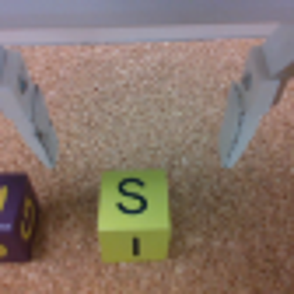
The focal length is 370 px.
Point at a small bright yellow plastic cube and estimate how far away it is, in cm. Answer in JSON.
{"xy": [134, 218], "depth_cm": 17.4}
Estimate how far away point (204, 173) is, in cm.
23.4
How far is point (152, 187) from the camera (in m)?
0.185
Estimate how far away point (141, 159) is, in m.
0.241
